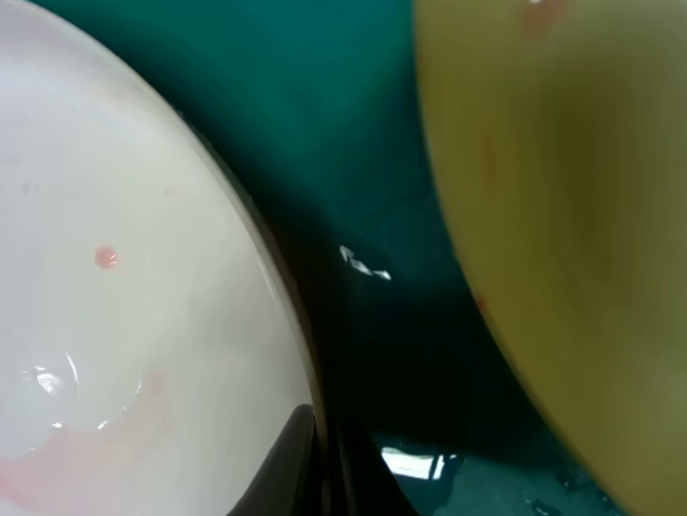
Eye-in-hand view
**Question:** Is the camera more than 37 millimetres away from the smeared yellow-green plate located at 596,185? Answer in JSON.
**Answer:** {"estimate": true}

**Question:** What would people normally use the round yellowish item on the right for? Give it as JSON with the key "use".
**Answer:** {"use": "holding or serving food"}

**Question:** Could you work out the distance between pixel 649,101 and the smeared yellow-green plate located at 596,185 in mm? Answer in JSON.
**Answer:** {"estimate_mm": 13}

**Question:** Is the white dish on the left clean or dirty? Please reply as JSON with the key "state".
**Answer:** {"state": "dirty"}

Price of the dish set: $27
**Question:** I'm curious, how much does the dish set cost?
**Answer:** $27

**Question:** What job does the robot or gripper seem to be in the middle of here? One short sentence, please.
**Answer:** It seems to be picking up a dirty white dish by its rim.

